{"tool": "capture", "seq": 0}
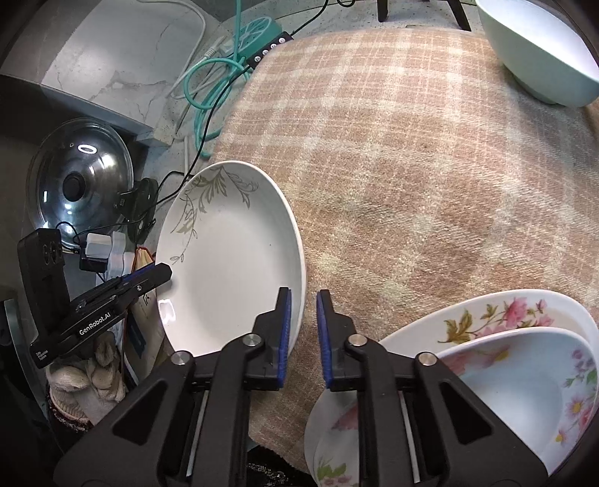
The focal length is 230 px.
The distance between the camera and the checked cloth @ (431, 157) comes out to 11.6 cm.
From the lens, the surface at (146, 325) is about 25.3 cm away.
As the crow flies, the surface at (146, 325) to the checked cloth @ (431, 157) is 36.7 cm.
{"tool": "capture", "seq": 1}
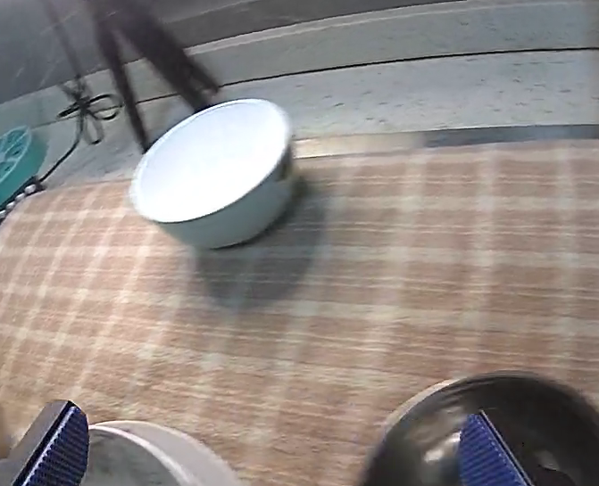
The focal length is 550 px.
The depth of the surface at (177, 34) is 51.4 cm.
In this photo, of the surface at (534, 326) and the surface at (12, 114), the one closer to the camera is the surface at (534, 326).
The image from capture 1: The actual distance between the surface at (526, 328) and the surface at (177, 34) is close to 42.6 cm.
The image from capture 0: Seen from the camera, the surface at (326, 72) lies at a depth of 16.6 cm.
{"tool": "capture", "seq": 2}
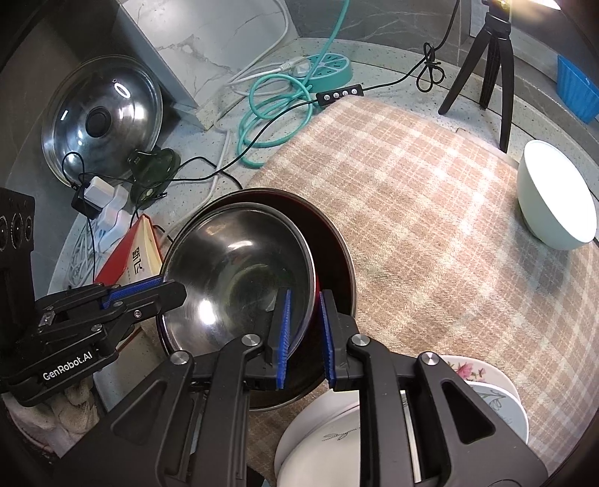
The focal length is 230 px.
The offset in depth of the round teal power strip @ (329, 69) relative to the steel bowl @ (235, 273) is 15.2 cm.
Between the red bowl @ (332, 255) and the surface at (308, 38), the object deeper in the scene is the surface at (308, 38).
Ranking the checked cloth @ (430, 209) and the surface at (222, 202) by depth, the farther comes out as the checked cloth @ (430, 209).
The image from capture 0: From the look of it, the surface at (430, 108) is 11.8 cm from the camera.
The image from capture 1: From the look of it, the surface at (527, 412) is 19.7 cm from the camera.
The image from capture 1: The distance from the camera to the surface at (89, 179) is 54.3 cm.
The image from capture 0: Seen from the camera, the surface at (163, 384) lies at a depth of 5.3 cm.
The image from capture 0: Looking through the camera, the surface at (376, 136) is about 13.6 cm away.
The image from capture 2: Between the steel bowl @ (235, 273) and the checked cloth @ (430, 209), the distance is 17.2 cm.
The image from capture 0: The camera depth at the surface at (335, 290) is 14.0 cm.
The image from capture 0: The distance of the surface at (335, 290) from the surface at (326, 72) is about 18.0 cm.
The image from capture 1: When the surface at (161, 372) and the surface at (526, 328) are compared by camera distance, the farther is the surface at (161, 372).
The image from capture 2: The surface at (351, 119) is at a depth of 24.8 cm.
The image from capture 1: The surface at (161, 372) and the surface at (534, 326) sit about 22.0 cm from each other.
